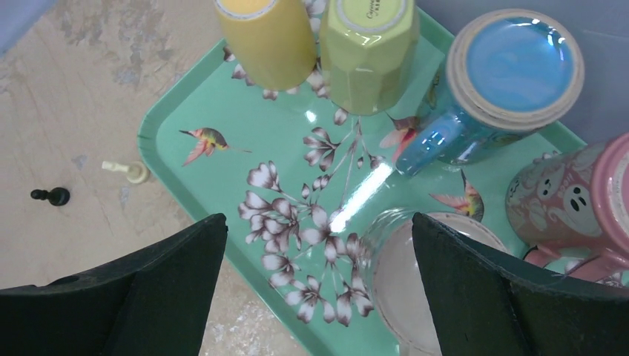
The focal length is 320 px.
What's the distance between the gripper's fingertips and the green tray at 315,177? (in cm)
17.5 centimeters
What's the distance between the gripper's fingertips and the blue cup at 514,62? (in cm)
16.9 centimeters
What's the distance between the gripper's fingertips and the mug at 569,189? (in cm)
17.7 centimeters
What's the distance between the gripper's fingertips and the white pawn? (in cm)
26.7 centimeters
